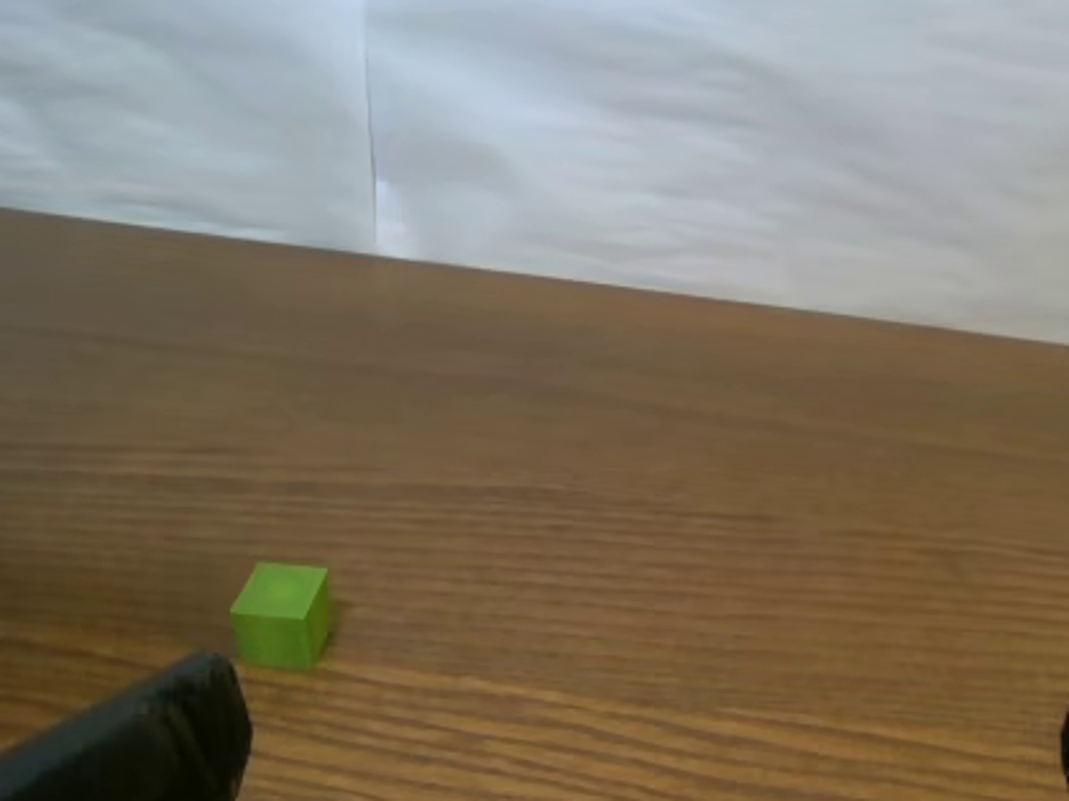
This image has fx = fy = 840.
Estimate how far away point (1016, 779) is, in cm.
29.7
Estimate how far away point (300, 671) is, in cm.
30.5
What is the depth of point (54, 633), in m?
0.307
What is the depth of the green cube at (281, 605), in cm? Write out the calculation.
True span ≈ 3.7 cm
Endpoints: (276, 665), (286, 563)
Span in pixels = √((286 − 276)² + (665 − 563)²) = 102 px
Depth = focal length × true span / span in pixels = 840 × 3.7 / 102 = 30.5 cm
